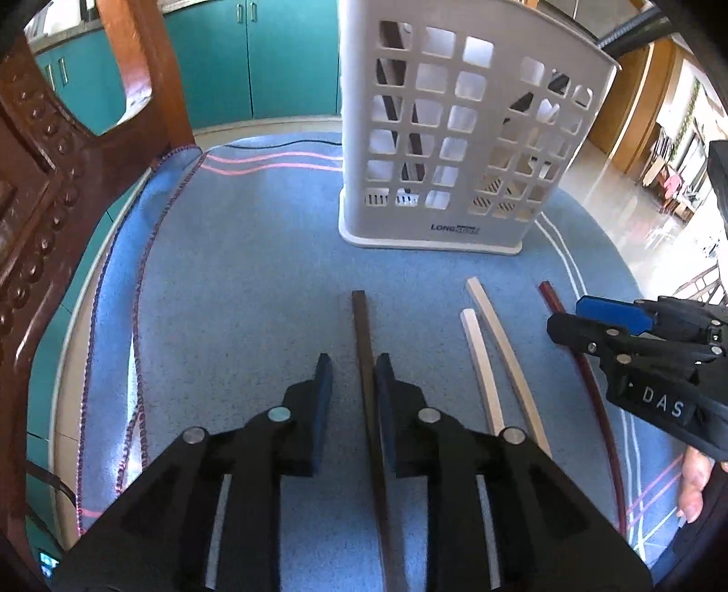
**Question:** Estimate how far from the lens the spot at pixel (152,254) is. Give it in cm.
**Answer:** 13.2cm

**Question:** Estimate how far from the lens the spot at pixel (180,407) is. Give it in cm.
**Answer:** 10.3cm

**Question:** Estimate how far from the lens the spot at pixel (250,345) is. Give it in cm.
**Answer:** 12.7cm

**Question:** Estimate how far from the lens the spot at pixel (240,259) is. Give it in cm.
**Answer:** 15.5cm

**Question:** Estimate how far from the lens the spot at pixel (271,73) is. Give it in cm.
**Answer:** 96.6cm

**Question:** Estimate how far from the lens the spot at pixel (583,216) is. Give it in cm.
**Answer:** 20.5cm

